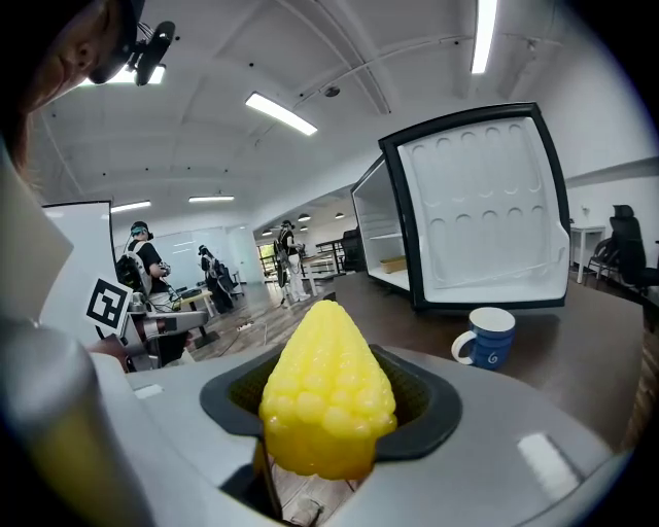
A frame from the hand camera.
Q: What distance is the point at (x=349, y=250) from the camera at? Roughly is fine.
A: Looks like 3.36 m.
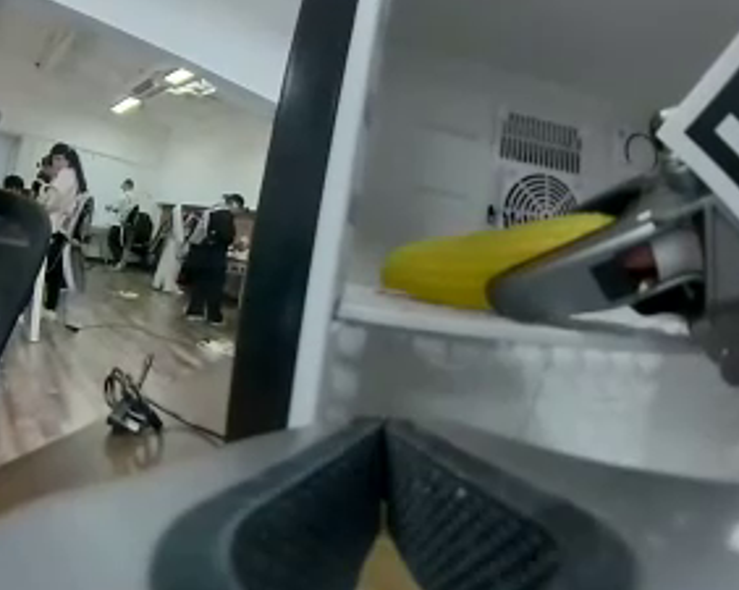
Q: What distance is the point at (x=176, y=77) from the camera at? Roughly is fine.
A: Looks like 3.52 m.
